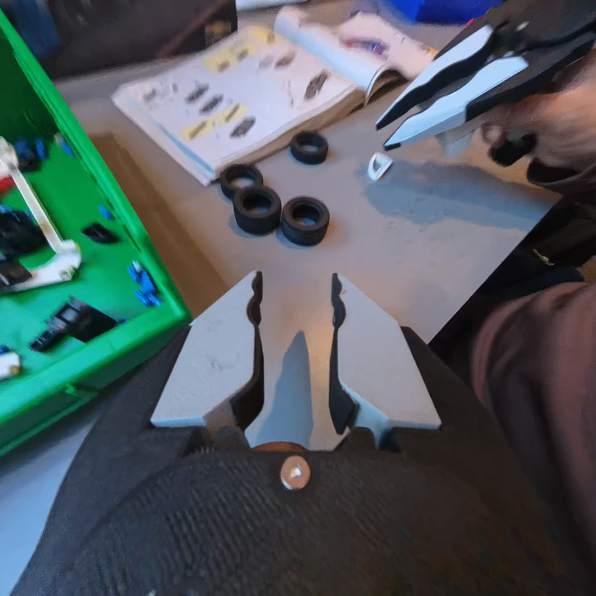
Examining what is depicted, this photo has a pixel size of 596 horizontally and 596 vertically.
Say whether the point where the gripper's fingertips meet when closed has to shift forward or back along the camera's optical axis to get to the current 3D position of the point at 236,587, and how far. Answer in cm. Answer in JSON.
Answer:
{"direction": "back", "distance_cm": 11.5}

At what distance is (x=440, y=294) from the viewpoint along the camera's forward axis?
8.90 inches

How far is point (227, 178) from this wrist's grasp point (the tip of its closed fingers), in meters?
0.16

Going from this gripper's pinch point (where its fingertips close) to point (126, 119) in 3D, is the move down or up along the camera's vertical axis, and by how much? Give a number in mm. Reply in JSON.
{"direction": "up", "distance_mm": 191}

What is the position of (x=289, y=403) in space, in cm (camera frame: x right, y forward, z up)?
(-0.6, 17.3, -7.3)

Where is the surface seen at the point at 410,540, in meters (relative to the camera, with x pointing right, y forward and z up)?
(0.019, 0.042, -0.040)

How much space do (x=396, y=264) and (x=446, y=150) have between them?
0.12 meters

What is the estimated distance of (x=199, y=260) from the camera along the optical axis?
217 millimetres

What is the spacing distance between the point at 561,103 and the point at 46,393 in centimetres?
38.9

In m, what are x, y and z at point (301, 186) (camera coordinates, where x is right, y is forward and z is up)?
(0.004, 0.271, 0.121)

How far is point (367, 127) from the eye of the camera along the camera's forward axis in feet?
1.09

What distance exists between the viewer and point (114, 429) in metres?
0.06

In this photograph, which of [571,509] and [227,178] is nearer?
[571,509]

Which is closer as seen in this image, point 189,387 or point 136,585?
point 136,585

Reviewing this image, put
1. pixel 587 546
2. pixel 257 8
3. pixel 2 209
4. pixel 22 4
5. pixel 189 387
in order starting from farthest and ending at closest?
pixel 257 8 → pixel 22 4 → pixel 2 209 → pixel 587 546 → pixel 189 387

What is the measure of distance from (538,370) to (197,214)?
31.5cm

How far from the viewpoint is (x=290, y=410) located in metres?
0.17

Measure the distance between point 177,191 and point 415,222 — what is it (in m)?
0.24

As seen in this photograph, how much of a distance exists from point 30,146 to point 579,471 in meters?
0.51

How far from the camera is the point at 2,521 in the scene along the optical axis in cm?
13.2

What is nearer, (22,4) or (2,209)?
(2,209)

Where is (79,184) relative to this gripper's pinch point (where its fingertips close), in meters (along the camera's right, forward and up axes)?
(-0.205, 0.083, 0.092)

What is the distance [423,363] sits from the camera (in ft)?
0.26

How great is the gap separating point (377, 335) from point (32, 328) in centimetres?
23.1

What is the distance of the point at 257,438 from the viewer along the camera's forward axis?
16.1cm

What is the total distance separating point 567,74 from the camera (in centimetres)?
19.7

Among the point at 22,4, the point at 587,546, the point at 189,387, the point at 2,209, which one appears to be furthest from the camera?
the point at 22,4
